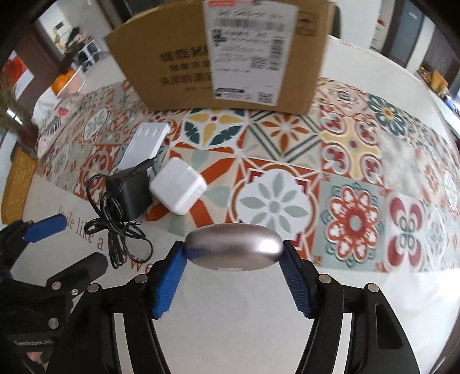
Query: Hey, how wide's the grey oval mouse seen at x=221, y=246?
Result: 0.029 metres
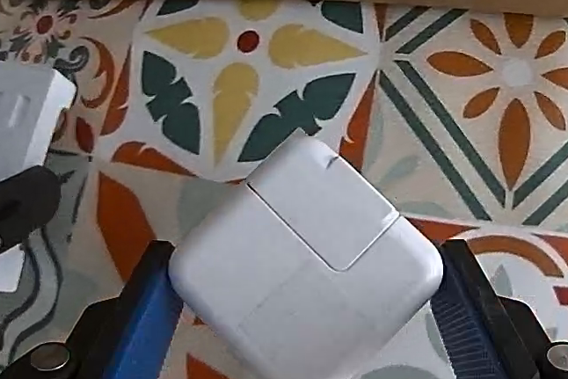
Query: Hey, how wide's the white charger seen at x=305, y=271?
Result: 0.043 metres
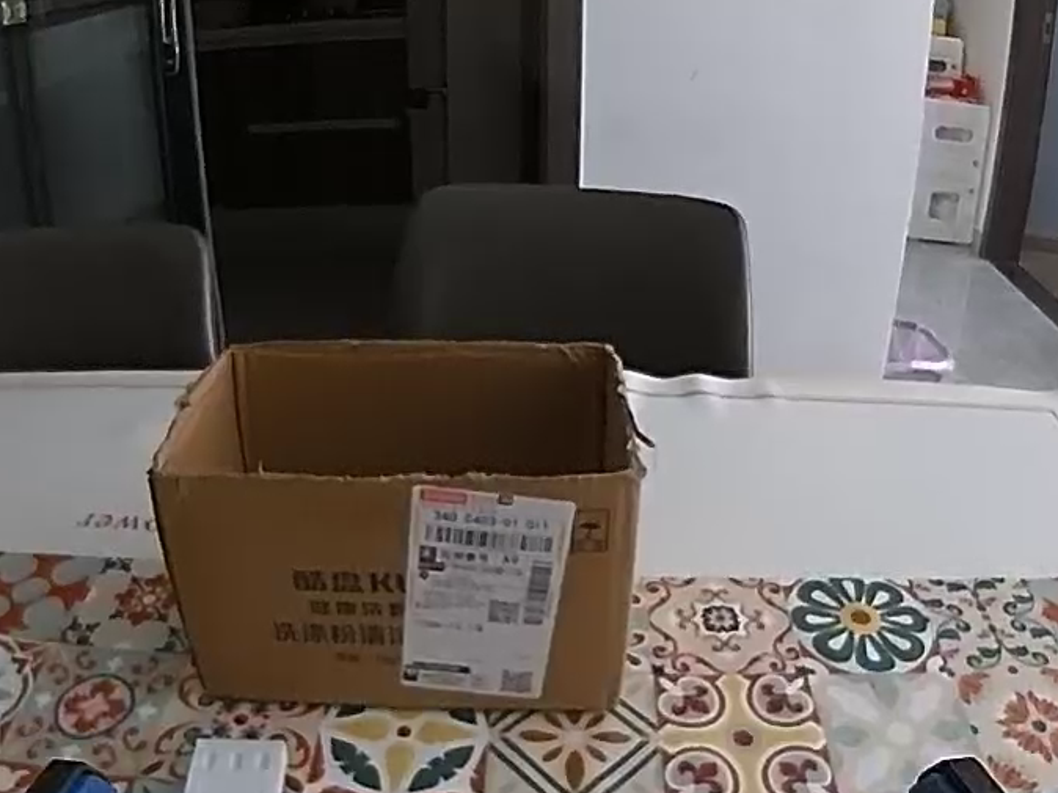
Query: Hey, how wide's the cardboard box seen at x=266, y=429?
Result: 0.236 metres
